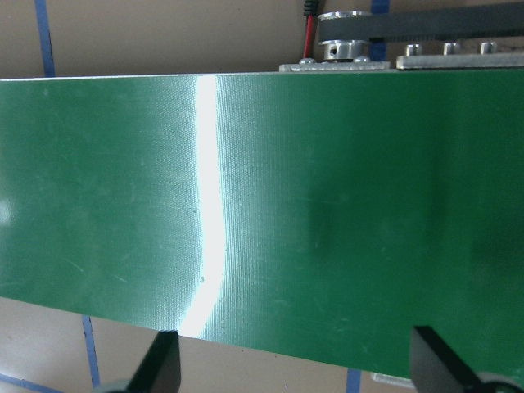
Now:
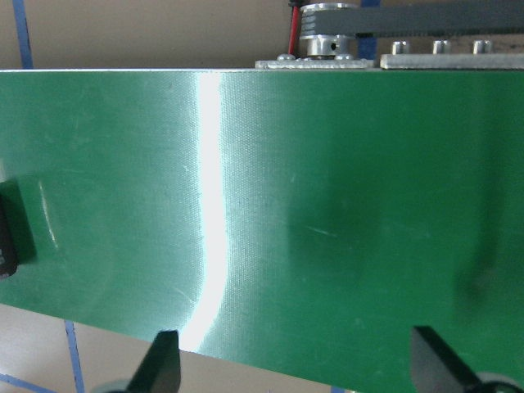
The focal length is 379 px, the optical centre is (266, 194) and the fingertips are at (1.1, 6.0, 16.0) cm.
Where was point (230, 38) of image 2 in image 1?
[247, 45]
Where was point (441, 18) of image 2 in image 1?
[450, 23]
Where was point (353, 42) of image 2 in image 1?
[366, 46]
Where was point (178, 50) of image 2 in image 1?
[197, 57]
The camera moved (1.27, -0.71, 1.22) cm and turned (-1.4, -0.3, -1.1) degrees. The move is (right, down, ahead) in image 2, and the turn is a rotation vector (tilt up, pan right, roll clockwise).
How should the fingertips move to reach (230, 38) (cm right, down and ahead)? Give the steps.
Match in image 1: (247, 45)
Lens distortion: small
Corrected for the turn = (247, 45) rotated by (1.4, 0.3, 1.1) degrees = (252, 34)
Shift in x = 252 - 230 = 22 px
Pixels from centre = 252 - 266 = -14 px
Depth = (focal length * move right - pixels from centre * move ahead) / shift = (379 * 1.27 - (-14) * 1.22) / 22 = (481.33 - (-17.08)) / 22 = 498.41 / 22 = 22.7 cm
Right of the camera = (x - centre x) * depth / focal length = (230 - 266) * 22.7 / 379 = -2.2 cm
Down from the camera = (y - centre y) * depth / focal length = (38 - 194) * 22.7 / 379 = -9.3 cm
From the fingertips = (right, down, depth) - fingertips = (-2.2, -9.3, 22.7) - (1.1, 6.0, 16.0) = (-3.3, -15.3, 6.7) cm
If I closed now, would that point be between the fingertips? no
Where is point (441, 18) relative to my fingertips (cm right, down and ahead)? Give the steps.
Match in image 1: (450, 23)
Lens distortion: small
Corrected for the turn = (450, 23) rotated by (1.4, 0.3, 1.1) degrees = (458, 15)
Shift in x = 458 - 441 = 17 px
Pixels from centre = 458 - 266 = 192 px
Depth = (focal length * move right - pixels from centre * move ahead) / shift = (379 * 1.27 - 192 * 1.22) / 17 = (481.33 - 234.24) / 17 = 247.09 / 17 = 14.5 cm
Right of the camera = (x - centre x) * depth / focal length = (441 - 266) * 14.5 / 379 = 6.7 cm
Down from the camera = (y - centre y) * depth / focal length = (18 - 194) * 14.5 / 379 = -6.7 cm
From the fingertips = (right, down, depth) - fingertips = (6.7, -6.7, 14.5) - (1.1, 6.0, 16.0) = (5.6, -12.7, -1.5) cm
If I closed now, would that point be between the fingertips? no
